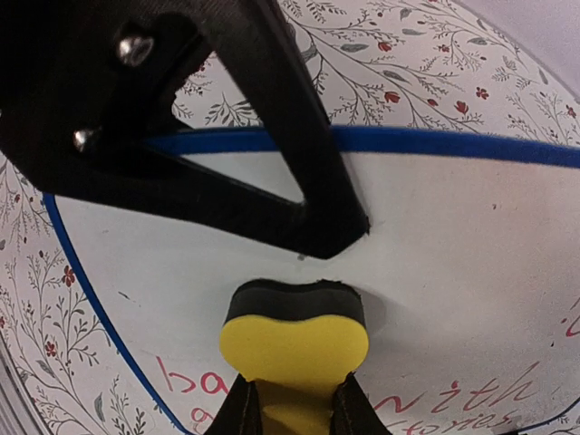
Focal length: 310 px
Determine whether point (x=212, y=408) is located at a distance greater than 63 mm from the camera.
yep
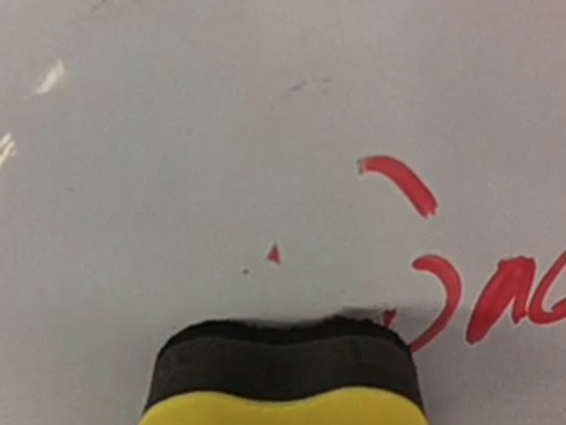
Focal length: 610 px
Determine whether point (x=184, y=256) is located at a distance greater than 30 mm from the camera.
yep
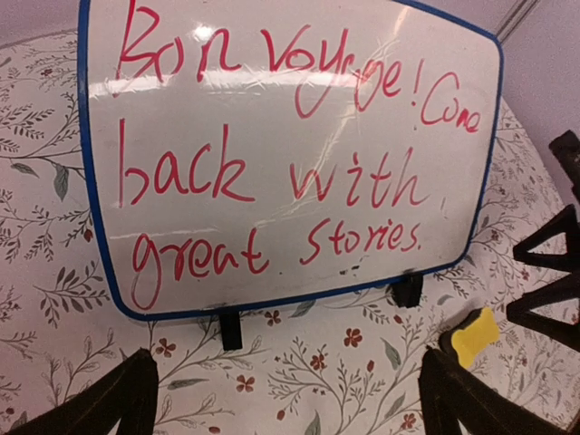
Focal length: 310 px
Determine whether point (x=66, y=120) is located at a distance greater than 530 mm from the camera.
nope
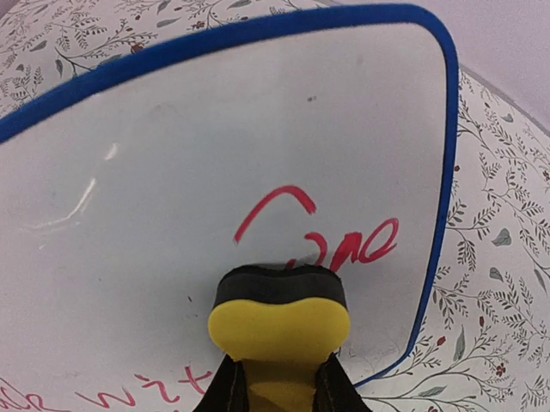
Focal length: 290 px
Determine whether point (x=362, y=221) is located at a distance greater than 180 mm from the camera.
nope
